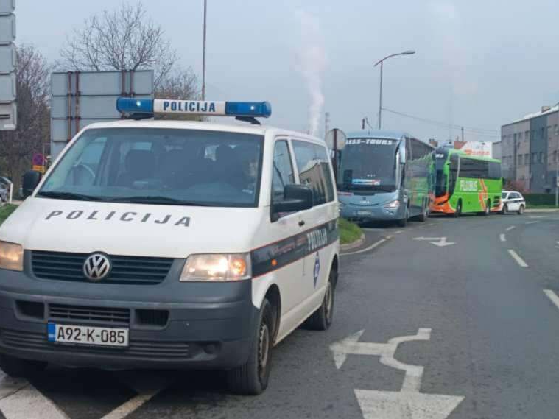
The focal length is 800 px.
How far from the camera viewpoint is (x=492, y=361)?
24.1 ft

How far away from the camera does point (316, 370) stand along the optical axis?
22.5 ft

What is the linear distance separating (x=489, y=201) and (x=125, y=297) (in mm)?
44519

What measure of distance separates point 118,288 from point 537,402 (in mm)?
3220

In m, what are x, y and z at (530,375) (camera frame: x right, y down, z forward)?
(2.14, 1.42, 6.81)

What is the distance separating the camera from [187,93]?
4005 cm

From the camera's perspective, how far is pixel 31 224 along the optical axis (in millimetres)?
5547

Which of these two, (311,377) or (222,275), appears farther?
(311,377)

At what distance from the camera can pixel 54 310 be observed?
5.26 m

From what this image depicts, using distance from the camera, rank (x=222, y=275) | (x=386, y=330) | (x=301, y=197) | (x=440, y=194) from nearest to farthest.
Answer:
(x=222, y=275) → (x=301, y=197) → (x=386, y=330) → (x=440, y=194)

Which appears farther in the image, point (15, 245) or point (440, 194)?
point (440, 194)

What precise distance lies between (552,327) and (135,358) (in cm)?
568

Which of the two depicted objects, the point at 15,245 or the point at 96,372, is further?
the point at 96,372

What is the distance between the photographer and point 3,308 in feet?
17.6

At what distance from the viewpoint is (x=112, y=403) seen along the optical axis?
18.4 ft

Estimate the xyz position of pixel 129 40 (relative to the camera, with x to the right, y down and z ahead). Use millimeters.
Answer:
(-6488, -7319, 34673)

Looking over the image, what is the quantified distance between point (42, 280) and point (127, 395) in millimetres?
1131

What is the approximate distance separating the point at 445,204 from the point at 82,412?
1458 inches

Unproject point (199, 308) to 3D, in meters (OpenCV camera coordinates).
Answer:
(-0.52, 0.64, 5.21)

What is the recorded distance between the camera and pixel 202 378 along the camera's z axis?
20.7 feet

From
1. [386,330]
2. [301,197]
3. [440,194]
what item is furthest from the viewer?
[440,194]

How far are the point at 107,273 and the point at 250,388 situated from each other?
139cm

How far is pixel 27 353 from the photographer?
536 centimetres
